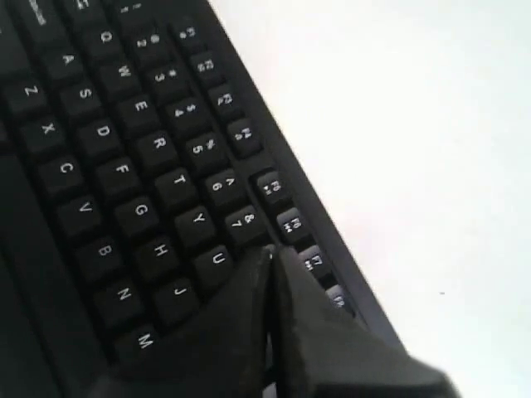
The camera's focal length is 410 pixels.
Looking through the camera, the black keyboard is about 174 mm away.
